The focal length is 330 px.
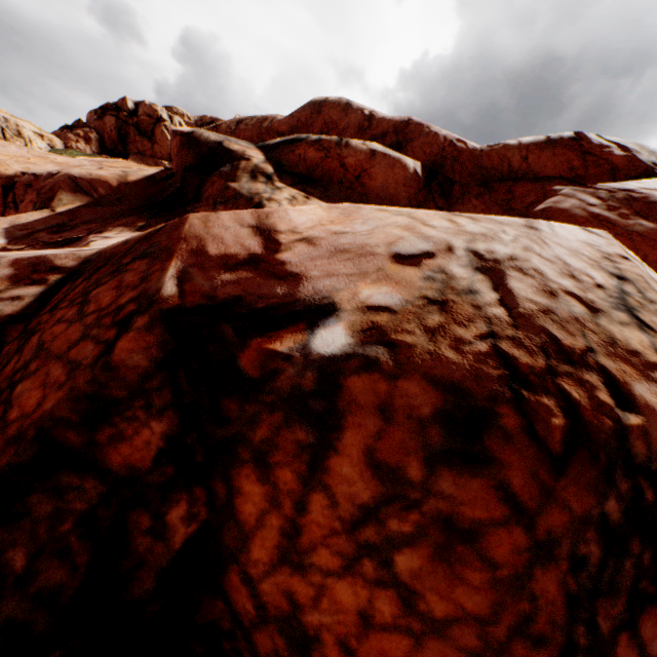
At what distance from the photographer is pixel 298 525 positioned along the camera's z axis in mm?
2896

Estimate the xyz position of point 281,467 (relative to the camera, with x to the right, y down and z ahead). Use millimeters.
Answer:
(-419, 1246, 2943)

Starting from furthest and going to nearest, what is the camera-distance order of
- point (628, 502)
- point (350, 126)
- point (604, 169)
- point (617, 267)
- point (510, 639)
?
point (350, 126) → point (604, 169) → point (617, 267) → point (628, 502) → point (510, 639)

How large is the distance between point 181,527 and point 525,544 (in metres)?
3.03

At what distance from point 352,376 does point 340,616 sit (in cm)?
204

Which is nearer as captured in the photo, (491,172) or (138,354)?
(138,354)

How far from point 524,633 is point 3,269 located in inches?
315

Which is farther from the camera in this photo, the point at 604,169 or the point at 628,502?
the point at 604,169

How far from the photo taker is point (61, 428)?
3.02 m

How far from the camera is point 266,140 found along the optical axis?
62.8 ft

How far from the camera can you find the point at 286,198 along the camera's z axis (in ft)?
36.9

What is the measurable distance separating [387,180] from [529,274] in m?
11.2

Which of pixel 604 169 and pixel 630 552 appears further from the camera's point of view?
pixel 604 169

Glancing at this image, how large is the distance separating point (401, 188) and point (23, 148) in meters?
20.7

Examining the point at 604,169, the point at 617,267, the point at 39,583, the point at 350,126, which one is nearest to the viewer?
the point at 39,583

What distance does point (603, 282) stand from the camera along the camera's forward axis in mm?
4133

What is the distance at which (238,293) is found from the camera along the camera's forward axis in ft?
11.1

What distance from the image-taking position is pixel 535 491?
232cm

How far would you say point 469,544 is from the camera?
7.88 ft

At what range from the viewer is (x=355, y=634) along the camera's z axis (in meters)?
2.71

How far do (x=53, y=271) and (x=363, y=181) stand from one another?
11.5 m

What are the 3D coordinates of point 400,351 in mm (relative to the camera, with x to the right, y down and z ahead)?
(616, 197, 2795)

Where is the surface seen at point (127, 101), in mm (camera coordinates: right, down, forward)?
(-37286, -42245, 61031)
